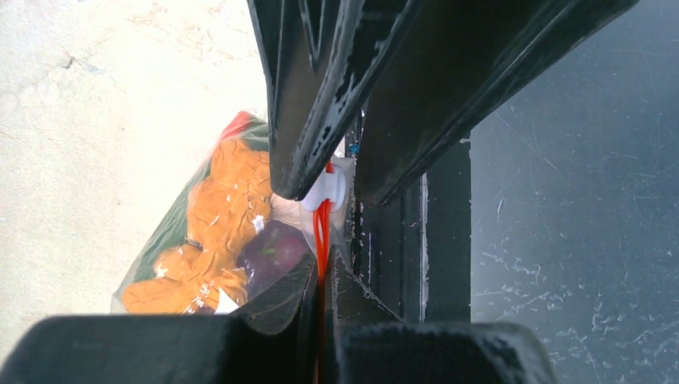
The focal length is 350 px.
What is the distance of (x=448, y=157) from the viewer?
344mm

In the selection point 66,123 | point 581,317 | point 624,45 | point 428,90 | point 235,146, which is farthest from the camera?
point 624,45

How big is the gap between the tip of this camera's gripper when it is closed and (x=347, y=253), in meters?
0.188

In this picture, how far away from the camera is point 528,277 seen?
344mm

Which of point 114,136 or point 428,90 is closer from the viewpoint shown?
point 428,90

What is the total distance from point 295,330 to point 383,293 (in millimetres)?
281

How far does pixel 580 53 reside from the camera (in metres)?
0.374

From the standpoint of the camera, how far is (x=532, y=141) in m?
0.358

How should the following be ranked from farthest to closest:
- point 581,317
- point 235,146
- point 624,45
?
point 624,45, point 581,317, point 235,146

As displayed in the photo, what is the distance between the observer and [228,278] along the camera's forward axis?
182mm

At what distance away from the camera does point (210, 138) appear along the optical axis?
1.058 ft

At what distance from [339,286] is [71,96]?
346 mm

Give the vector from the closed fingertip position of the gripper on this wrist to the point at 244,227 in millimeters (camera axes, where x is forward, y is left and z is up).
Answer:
(48, 49, 5)

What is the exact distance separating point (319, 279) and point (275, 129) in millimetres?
45

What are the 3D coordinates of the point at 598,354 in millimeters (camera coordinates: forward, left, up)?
(347, -259, -164)

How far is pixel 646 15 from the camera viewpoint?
0.389 metres

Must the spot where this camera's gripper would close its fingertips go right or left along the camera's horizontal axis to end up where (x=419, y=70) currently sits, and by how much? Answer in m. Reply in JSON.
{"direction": "right", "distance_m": 0.027}

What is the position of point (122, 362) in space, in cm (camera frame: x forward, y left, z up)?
(3.0, 2.0, -1.5)

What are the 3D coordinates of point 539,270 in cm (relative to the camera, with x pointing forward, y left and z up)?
(34.7, -19.7, -7.8)

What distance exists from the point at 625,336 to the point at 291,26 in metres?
0.447

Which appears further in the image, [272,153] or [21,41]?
[21,41]

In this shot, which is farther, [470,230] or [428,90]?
[470,230]

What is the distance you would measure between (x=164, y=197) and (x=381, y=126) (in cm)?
27.4

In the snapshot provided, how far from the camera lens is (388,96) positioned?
0.101m

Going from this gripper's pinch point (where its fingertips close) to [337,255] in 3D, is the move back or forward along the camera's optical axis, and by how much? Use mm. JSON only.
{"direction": "back", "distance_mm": 25}

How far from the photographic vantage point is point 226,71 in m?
0.330

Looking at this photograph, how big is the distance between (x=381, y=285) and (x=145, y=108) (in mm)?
276
